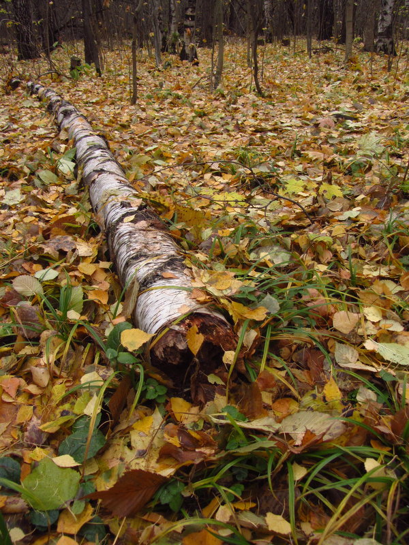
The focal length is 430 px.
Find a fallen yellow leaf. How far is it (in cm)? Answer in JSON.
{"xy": [134, 338], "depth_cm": 74.9}
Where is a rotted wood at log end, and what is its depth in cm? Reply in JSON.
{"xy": [203, 360], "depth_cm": 73.8}
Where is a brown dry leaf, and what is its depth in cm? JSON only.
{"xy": [129, 492], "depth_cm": 60.6}
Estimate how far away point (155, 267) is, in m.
0.910
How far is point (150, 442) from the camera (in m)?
0.680
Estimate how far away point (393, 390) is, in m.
0.721
